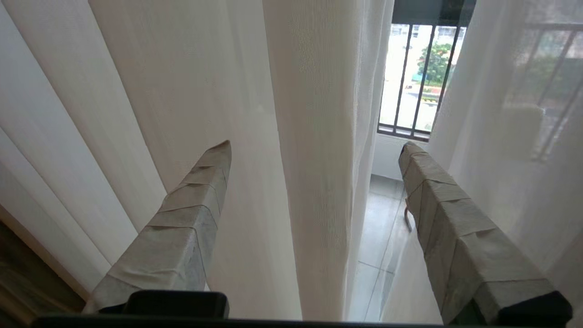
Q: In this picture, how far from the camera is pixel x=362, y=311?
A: approximately 140 cm
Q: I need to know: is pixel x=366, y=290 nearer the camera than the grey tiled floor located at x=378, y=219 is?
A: yes
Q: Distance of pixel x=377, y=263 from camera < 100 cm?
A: no
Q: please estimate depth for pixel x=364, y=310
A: approximately 141 cm
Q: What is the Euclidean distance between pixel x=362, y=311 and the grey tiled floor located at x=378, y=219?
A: approximately 56 cm
